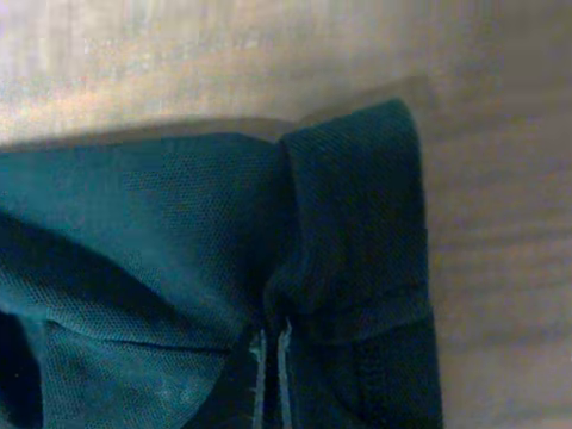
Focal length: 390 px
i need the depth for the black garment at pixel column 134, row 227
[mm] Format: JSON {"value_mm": 104}
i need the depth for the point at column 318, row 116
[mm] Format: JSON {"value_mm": 100}
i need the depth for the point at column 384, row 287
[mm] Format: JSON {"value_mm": 95}
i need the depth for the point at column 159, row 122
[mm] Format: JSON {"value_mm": 106}
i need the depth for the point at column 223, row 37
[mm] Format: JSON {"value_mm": 103}
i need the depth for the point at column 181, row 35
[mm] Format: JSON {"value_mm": 105}
